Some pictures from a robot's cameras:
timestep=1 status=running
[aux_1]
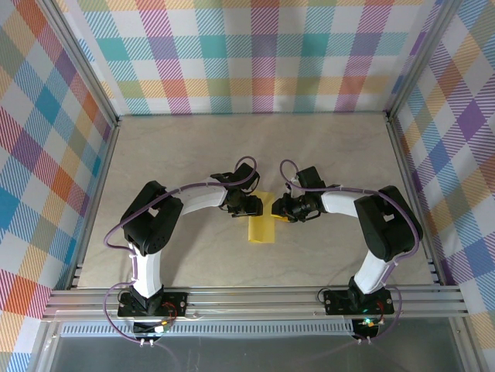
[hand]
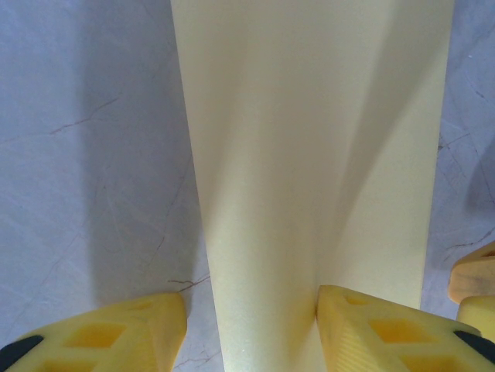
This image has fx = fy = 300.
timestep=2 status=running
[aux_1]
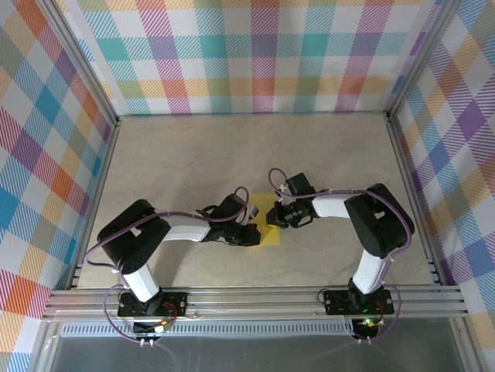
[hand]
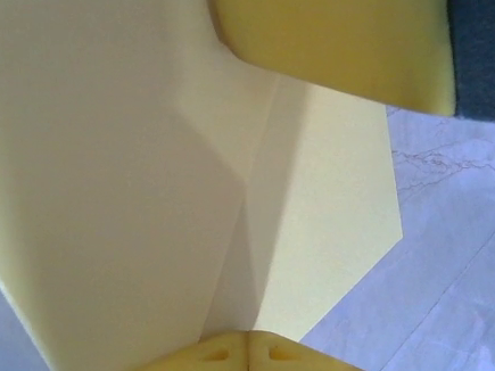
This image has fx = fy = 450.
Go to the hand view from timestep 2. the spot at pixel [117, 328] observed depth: 7.5cm
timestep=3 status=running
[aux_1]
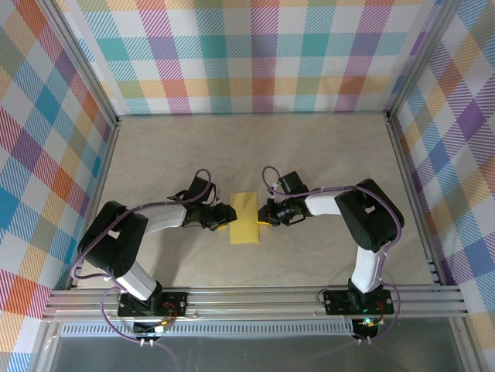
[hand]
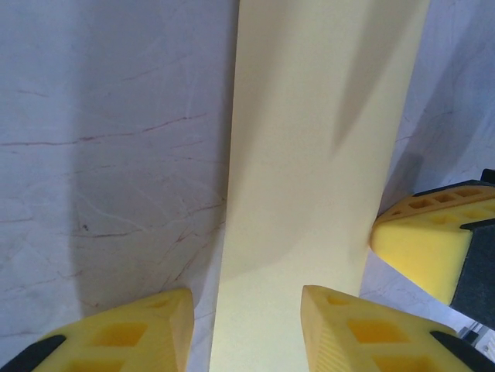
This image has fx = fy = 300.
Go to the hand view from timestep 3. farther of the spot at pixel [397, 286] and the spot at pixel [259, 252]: The spot at pixel [397, 286]
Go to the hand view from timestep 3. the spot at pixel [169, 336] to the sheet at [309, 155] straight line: 7.1cm
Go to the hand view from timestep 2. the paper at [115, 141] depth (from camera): 6.9cm
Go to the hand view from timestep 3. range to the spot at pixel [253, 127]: 8.8cm
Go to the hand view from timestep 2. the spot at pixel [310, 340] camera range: 11.1cm
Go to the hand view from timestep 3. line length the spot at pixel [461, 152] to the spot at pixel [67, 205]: 23.2cm
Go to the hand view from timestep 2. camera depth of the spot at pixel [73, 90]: 6.4cm
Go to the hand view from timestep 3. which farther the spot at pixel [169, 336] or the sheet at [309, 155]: The sheet at [309, 155]
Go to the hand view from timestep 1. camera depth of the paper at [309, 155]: 9.0cm
